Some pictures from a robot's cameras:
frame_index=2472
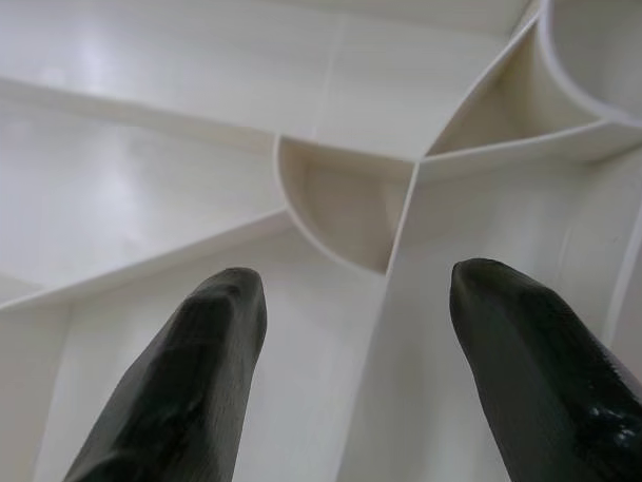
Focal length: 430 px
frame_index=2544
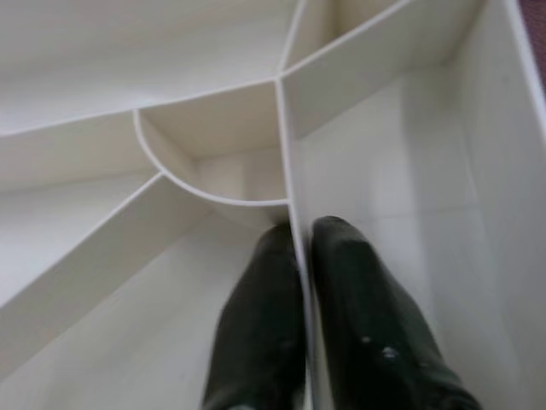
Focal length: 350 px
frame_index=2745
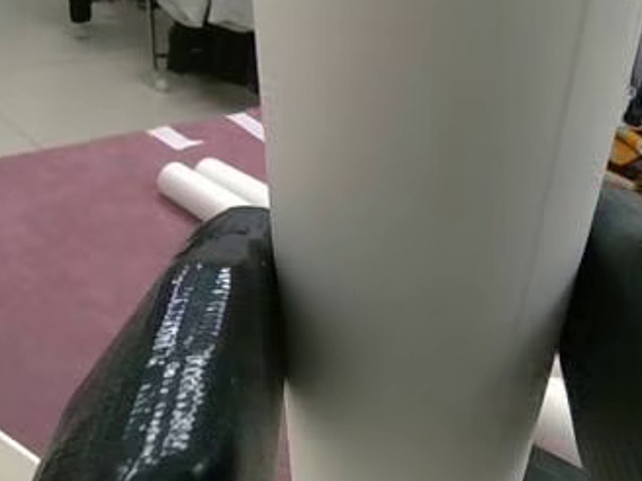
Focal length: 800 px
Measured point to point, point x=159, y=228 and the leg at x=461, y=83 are 564 mm apart.
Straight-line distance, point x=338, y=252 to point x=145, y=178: 614 mm.
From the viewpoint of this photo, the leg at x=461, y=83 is 62 mm away.
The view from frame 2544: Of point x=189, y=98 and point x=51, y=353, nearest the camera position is point x=189, y=98.
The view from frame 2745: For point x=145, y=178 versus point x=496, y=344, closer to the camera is point x=496, y=344.
